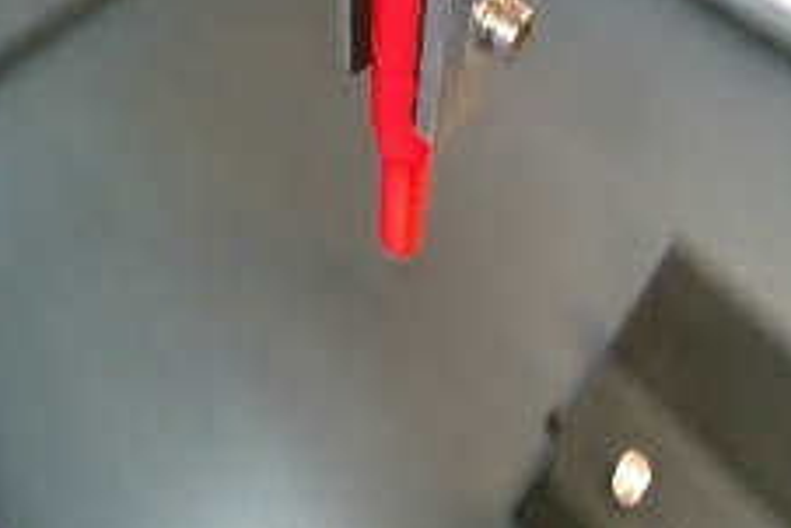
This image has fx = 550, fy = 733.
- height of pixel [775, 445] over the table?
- 2.0 centimeters.
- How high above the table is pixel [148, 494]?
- 0.0 centimeters.
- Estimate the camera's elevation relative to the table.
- 19.8 centimeters.
